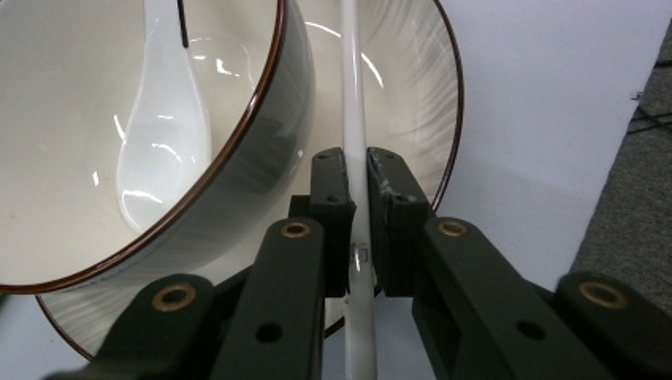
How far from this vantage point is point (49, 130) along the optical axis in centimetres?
12.2

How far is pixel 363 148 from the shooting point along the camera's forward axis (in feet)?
0.33

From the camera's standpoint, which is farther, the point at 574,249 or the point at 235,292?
the point at 574,249

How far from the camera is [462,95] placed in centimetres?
10.1

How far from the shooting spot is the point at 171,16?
108 mm

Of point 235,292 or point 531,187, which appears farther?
point 531,187

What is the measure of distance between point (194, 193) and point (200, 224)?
1.3 cm

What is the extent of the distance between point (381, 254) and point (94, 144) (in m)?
0.12

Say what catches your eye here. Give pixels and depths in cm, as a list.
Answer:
- white plate (412, 95): 12.5 cm
- bowl (262, 111): 7.0 cm
- white ceramic spoon (162, 135): 12.4 cm
- slim white chopstick (354, 119): 10.4 cm

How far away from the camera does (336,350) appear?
11.3 centimetres

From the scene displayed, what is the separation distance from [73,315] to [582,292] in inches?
6.06

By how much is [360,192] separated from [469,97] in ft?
0.22

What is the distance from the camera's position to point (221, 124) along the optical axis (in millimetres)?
138

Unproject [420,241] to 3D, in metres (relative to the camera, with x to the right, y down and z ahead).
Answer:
(0.019, 0.012, 0.077)

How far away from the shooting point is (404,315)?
0.387ft

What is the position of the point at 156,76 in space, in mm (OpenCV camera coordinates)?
(-62, -39, 118)

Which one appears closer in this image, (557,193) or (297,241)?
(297,241)

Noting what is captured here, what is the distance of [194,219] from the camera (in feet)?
0.24
